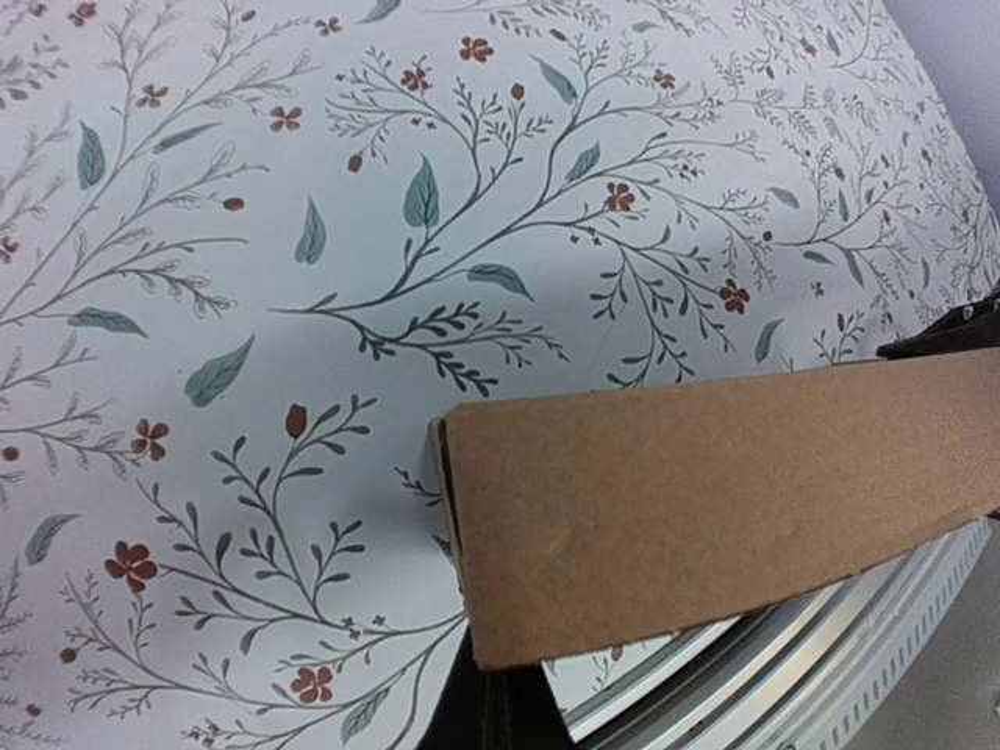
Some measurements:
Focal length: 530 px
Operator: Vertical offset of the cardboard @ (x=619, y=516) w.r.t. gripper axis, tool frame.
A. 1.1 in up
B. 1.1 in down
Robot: A
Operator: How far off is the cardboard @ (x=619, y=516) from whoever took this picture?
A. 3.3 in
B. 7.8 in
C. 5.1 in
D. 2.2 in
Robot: A
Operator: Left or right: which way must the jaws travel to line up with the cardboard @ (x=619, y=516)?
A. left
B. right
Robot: B
